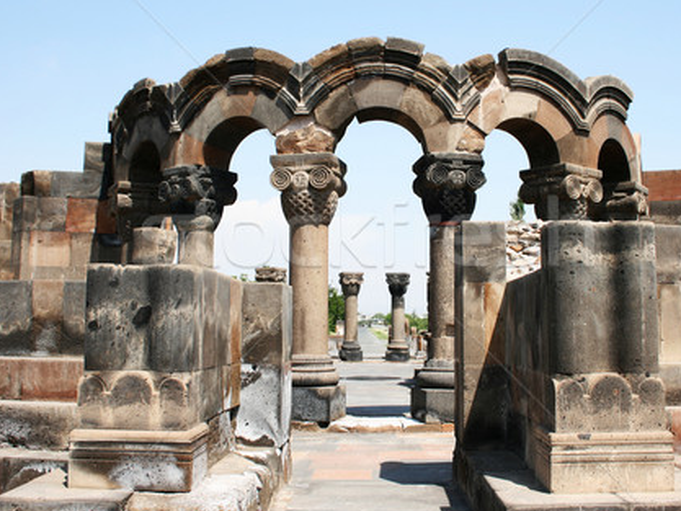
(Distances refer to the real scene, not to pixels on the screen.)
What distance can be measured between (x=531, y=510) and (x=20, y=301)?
12.9 feet

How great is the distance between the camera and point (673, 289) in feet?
16.6

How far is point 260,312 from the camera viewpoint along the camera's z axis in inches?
201

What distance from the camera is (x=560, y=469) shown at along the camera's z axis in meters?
3.54

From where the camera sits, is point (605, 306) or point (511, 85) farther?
point (511, 85)

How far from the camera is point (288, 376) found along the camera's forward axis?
17.4 feet

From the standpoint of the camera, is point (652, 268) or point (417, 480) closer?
point (652, 268)

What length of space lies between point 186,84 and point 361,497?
642cm

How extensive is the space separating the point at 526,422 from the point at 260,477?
58.4 inches

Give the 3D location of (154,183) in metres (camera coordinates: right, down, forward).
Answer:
(-2.59, -1.00, 10.96)

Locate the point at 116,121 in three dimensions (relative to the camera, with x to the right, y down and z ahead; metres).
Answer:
(-3.20, -1.92, 11.26)

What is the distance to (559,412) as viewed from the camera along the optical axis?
3.62m

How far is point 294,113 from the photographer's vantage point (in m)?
9.23

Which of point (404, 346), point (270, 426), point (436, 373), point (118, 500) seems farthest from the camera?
point (404, 346)

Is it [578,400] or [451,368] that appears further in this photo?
[451,368]

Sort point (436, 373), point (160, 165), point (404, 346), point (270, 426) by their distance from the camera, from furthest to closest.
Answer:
point (404, 346), point (160, 165), point (436, 373), point (270, 426)

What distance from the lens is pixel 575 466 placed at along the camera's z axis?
355 cm

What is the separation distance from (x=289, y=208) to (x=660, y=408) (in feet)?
19.3

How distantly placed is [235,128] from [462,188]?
301 centimetres

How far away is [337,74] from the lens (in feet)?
30.2

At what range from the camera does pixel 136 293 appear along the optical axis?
12.6 feet

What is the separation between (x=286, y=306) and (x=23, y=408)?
1.81 m

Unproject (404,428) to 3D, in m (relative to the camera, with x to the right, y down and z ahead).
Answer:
(0.68, 1.83, 8.32)
